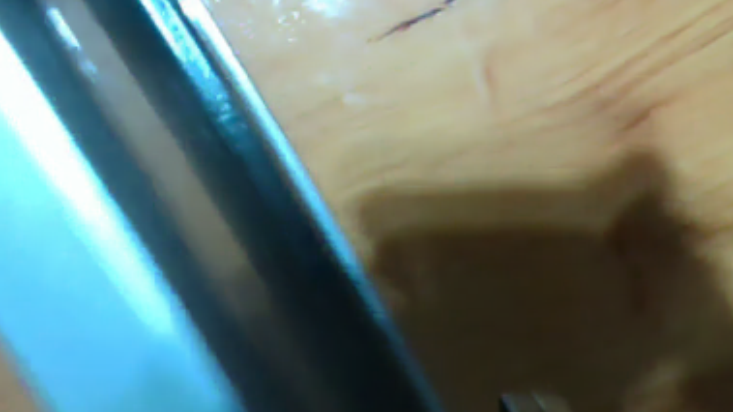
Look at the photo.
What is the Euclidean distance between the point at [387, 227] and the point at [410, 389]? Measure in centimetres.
My estimate is 8.3 cm.
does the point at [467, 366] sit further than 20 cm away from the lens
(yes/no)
Yes
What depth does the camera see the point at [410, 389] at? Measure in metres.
The camera is 0.437 m from the point at [410, 389].
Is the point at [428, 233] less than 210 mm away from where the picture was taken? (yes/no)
No
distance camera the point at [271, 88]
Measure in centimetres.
That's 41.2 cm.
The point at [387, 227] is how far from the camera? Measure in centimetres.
Maybe 42.7 cm.
